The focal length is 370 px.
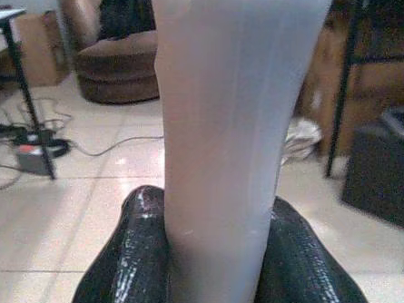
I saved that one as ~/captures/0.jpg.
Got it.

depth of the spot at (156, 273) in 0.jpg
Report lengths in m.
0.06
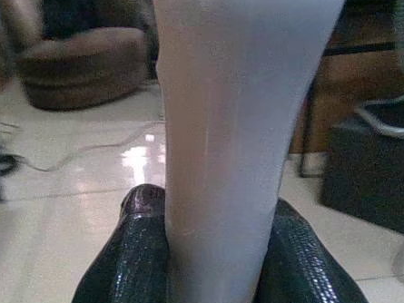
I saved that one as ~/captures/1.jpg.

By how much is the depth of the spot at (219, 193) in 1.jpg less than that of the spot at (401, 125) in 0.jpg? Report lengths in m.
1.03
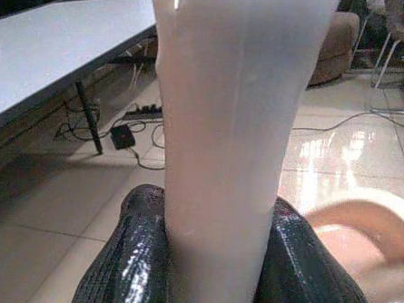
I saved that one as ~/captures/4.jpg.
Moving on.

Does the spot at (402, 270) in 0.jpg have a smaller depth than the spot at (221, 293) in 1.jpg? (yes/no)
No
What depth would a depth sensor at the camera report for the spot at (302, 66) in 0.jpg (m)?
0.07
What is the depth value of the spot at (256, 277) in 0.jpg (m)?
0.08
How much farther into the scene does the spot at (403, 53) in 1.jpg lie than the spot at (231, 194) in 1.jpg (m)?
0.85
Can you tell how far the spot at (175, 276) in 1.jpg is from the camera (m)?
0.07
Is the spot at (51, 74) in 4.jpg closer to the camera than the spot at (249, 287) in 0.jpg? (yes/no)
No
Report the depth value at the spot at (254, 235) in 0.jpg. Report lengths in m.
0.07
